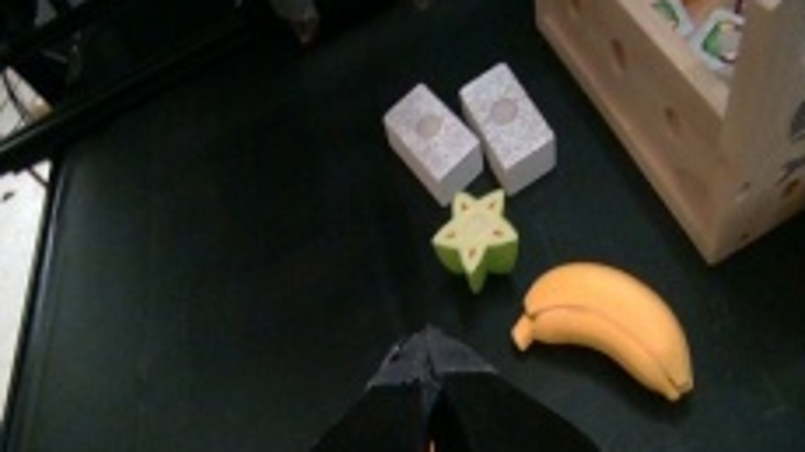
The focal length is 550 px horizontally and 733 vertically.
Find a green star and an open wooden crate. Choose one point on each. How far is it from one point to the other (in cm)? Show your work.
Green star: at (481, 233), depth ≈ 32.2 cm
Open wooden crate: at (705, 22), depth ≈ 33.9 cm
Gap across the image ≈ 17.4 cm
Depth gap = 33.9 - 32.2 = 1.7 cm
Total distance = √(gap across the image² + depth gap²) = √(17.4² + 1.7²) = 17.5 cm
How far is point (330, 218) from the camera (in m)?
0.402
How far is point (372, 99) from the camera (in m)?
0.447
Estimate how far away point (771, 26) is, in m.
0.215
